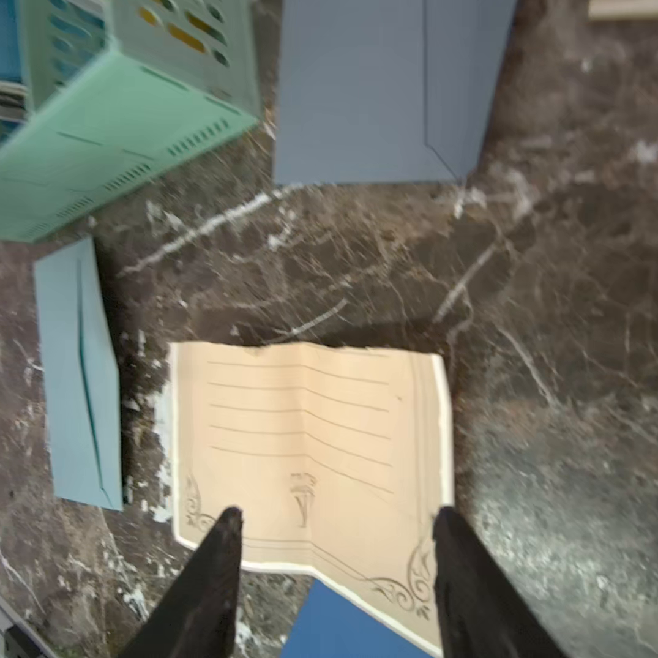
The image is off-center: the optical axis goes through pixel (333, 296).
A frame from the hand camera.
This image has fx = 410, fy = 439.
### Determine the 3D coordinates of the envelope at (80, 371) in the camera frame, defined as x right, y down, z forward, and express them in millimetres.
(-231, 62, 372)

